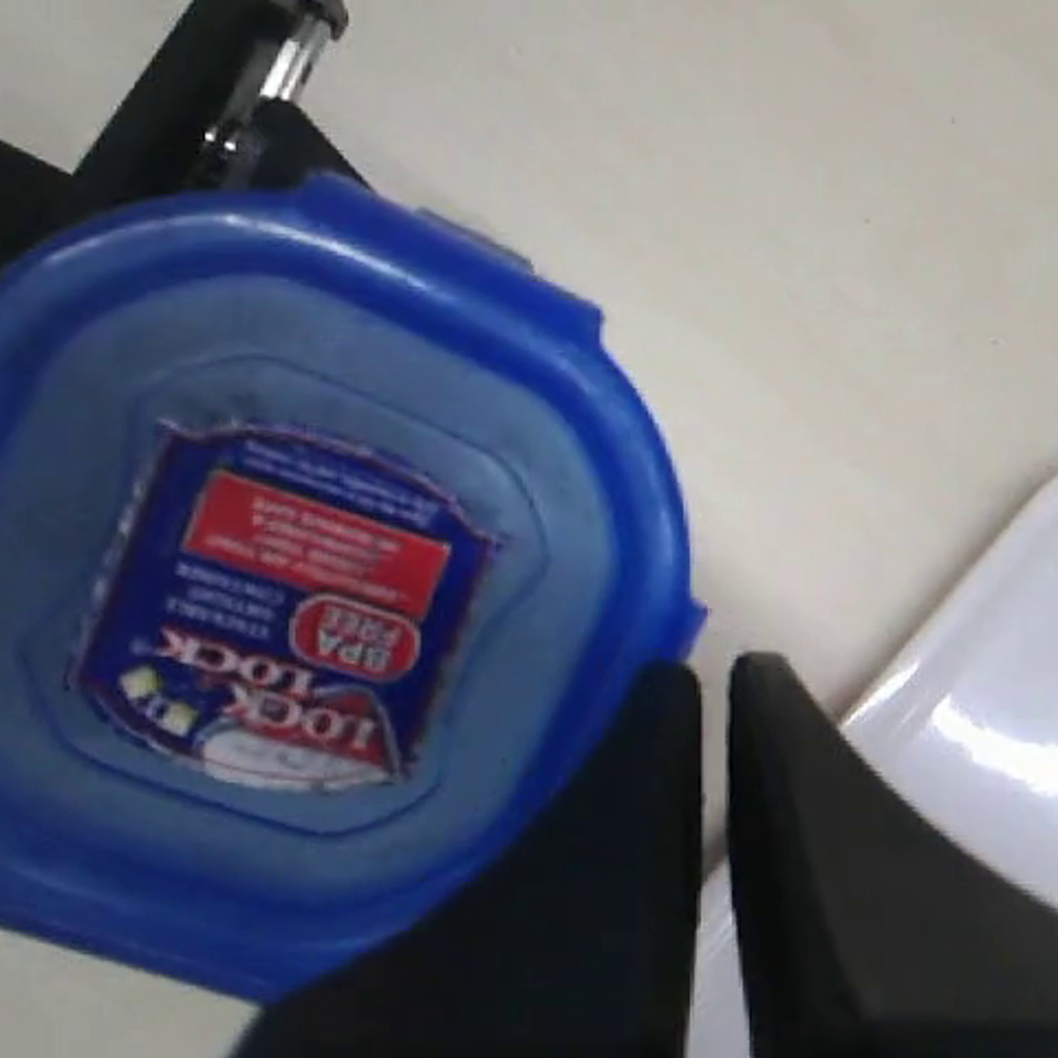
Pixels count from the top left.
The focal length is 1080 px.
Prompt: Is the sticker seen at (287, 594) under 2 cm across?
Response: no

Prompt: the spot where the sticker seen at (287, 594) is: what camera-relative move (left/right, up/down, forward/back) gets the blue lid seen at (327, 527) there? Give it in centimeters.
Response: 0.5 cm to the left, then 0.8 cm down, then 0.0 cm back

